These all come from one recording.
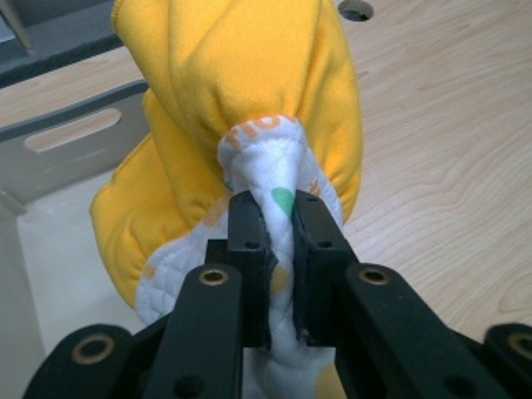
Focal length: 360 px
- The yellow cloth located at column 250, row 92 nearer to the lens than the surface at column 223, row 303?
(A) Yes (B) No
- B
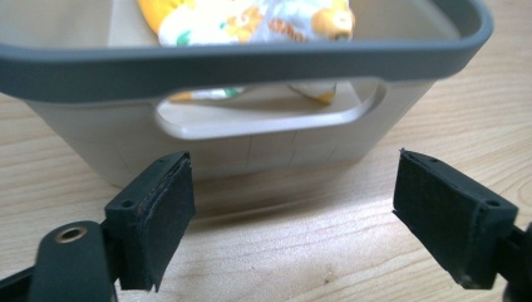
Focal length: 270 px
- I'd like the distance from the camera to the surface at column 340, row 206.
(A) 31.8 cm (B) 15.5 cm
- B
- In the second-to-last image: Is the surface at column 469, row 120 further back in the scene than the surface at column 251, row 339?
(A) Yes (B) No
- A
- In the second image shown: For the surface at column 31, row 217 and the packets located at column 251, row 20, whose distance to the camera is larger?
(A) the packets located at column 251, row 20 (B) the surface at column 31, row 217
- A
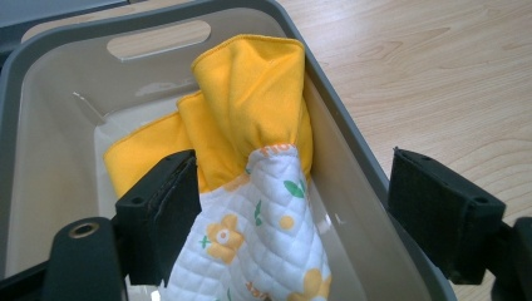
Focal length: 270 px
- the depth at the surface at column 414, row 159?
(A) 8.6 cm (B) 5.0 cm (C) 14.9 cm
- A
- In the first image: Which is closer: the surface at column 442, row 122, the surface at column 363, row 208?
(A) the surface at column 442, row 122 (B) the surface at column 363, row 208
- B
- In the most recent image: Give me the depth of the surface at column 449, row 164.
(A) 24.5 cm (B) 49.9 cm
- A
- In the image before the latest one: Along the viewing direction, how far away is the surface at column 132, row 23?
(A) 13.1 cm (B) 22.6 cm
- B
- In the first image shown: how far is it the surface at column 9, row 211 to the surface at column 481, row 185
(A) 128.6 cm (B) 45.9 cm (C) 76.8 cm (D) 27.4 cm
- B
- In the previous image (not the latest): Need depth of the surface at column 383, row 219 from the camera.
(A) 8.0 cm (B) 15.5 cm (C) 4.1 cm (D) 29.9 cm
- B
